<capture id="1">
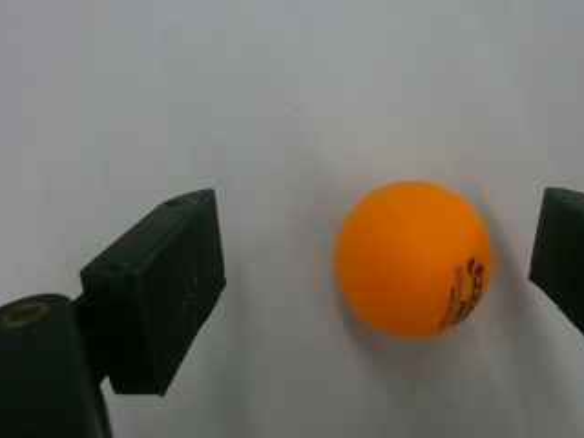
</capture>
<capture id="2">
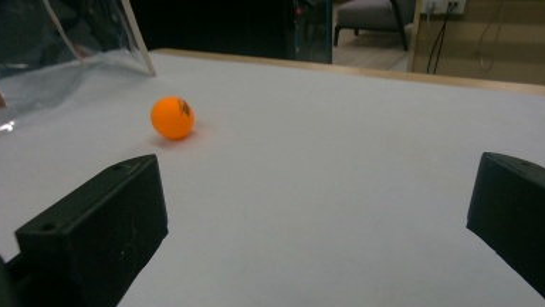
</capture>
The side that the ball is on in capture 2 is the left.
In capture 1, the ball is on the right.
